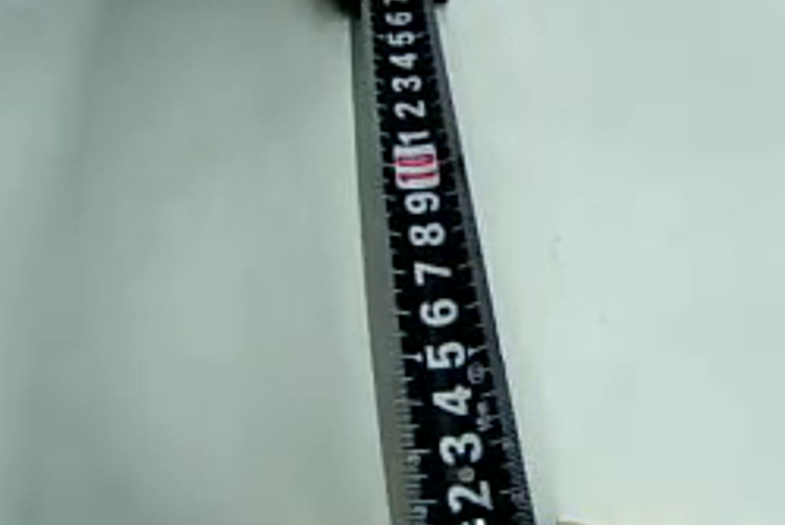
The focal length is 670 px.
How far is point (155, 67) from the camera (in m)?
0.205
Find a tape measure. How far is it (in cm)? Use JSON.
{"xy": [444, 407], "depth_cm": 13.2}
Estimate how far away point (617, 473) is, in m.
0.133
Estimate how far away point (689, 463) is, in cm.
13.3
